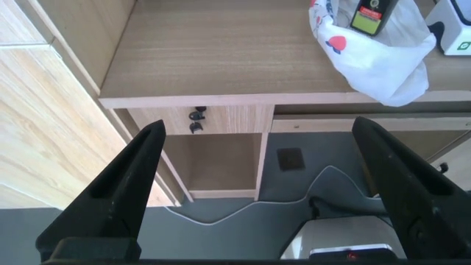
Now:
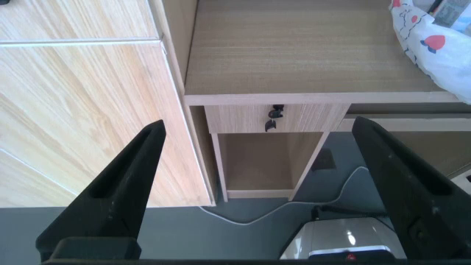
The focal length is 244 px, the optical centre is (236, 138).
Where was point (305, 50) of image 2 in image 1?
[230, 51]
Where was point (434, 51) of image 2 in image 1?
[339, 52]
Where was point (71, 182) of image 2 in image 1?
[21, 184]
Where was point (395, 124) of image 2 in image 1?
[329, 124]
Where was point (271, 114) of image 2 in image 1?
[192, 116]
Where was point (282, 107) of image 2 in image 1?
[204, 109]
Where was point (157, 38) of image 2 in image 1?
[45, 42]
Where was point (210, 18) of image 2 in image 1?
[142, 20]
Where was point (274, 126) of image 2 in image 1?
[200, 128]
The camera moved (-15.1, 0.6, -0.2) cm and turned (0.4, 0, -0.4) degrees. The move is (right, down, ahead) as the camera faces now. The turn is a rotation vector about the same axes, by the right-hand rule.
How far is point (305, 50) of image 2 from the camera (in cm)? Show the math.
Match in image 1: (230, 51)
Lens distortion: small
Without the rotation = (230, 51) rotated by (-0.4, 0, 0.4) degrees = (231, 53)
Parallax in x = 231 - 305 = -74 px
Pixels from centre = 231 - 236 = -5 px
Depth = (focal length * move right - pixels from centre * move ahead) / parallax = (244 * (-15.1) - (-5) * (-0.2)) / (-74) = (-3684.4 - 1) / (-74) = -3685.4 / (-74) = 49.8 cm
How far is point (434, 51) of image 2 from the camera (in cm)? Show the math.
Match in image 1: (339, 52)
Lens distortion: small
Without the rotation = (339, 52) rotated by (-0.4, 0, 0.4) degrees = (339, 55)
Parallax in x = 339 - 434 = -95 px
Pixels from centre = 339 - 236 = 103 px
Depth = (focal length * move right - pixels from centre * move ahead) / parallax = (244 * (-15.1) - 103 * (-0.2)) / (-95) = (-3684.4 - (-20.6)) / (-95) = -3663.8 / (-95) = 38.6 cm
